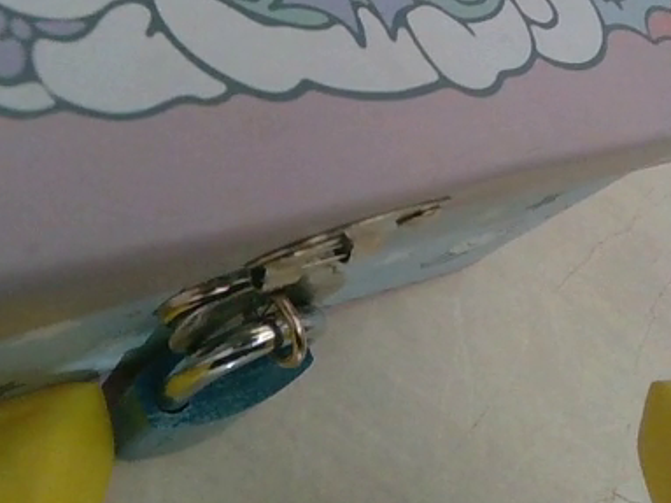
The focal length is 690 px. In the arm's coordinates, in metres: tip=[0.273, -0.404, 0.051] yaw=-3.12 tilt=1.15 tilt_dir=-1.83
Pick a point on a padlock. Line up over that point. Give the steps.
Padlock: at (177, 410)
Going straight down, the gripper lands at: (276, 463)
Gap right in the picture: about -0.024 m
Gap up in the picture: about 0.000 m
Picture right, in the arm's axes = (cos(yaw), sin(yaw)) = (cos(-3.12), sin(-3.12)) = (-1.000, -0.022)
Picture up, in the arm's axes = (-sin(yaw), cos(yaw)) = (0.022, -1.000)
Move = gap right * picture right + gap up * picture up = -0.024 * (-1.000, -0.022) + 0.000 * (0.022, -1.000) = (0.024, 0.001) m
New position = tip + move = (0.273, -0.404) + (0.024, 0.001) = (0.297, -0.403) m
Length of the move = sqrt(0.024^2 + 0.001^2) = 0.024 m
Lined up before moving (within 0.02 m)? 0.024 >= 0.02, so no
